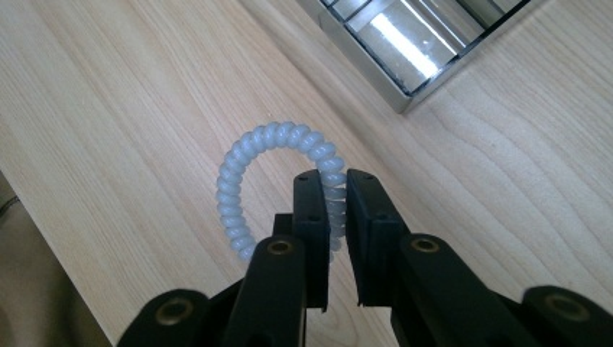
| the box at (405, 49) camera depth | 0.170 m |
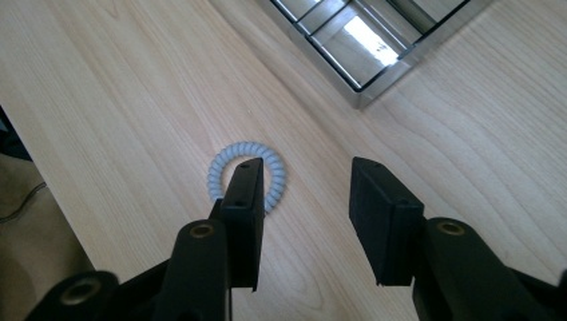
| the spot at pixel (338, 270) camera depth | 0.177 m |
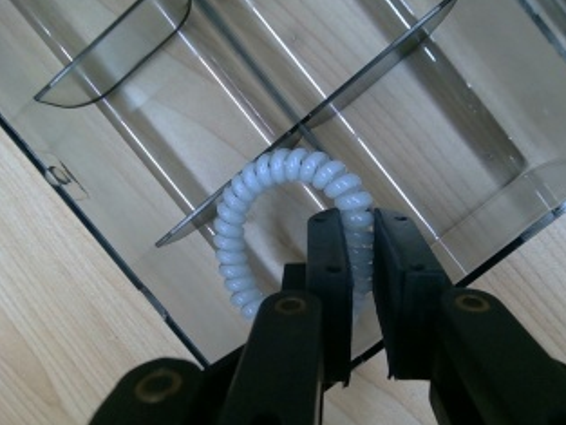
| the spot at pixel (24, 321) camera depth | 0.169 m |
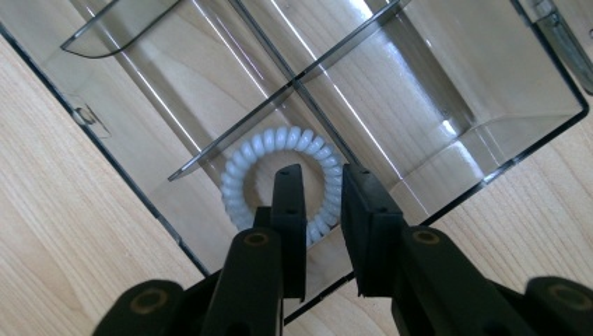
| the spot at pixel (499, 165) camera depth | 0.091 m |
